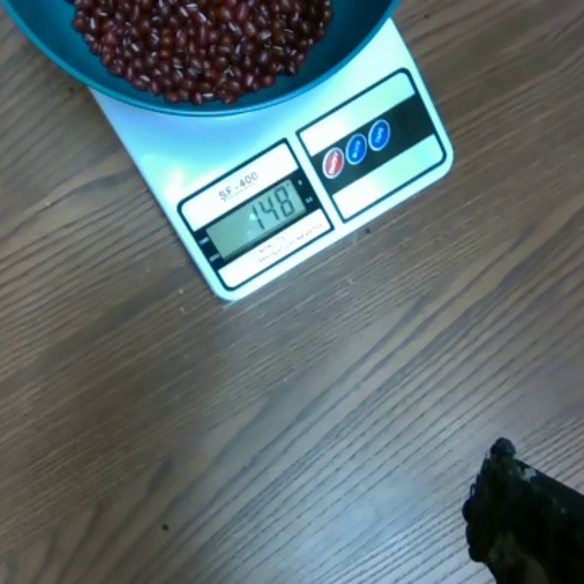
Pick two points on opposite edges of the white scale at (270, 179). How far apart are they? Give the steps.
Actual span ≈ 15.3 cm
Edges: (159, 201), (408, 52)
Apparent span = √((408 - 159)² + (201 - 52)²) = 290 px
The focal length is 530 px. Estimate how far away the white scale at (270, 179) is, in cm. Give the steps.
Depth = focal length · actual span / apparent span = 530 · 15.3 / 290 = 28.0 cm
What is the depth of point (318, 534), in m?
0.325
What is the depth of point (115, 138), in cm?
29.2
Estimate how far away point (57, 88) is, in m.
0.287
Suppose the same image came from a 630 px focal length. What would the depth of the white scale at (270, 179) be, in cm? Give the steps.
Depth = focal length · actual span / apparent span = 630 · 15.3 / 290 = 33.2 cm
